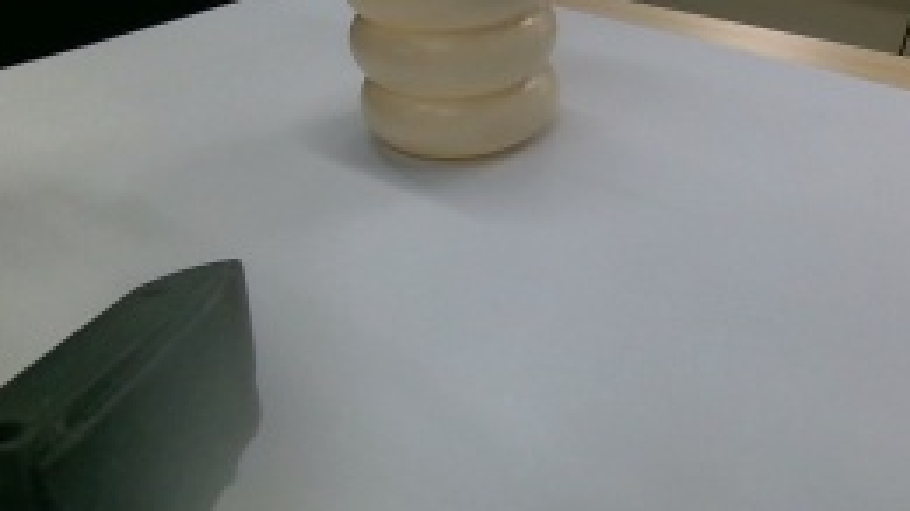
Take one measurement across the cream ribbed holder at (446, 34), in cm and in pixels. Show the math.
Real size: about 9.5 cm
Opposite edges: (353, 37), (556, 32)
Apparent size = sqrt((556 - 353)^2 + (37 - 32)^2) = 203 px
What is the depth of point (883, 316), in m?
0.27
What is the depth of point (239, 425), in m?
0.08
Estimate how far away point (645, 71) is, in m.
0.45
